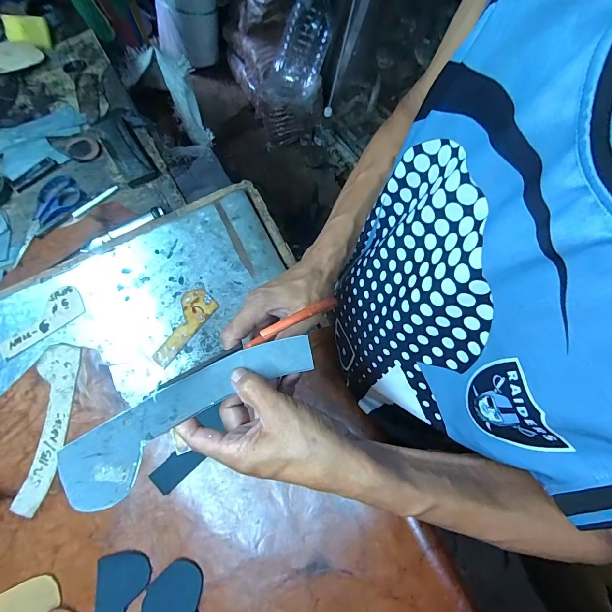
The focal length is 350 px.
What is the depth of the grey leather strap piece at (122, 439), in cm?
28.0
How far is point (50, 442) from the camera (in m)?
0.463
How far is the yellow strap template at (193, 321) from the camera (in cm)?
51.0
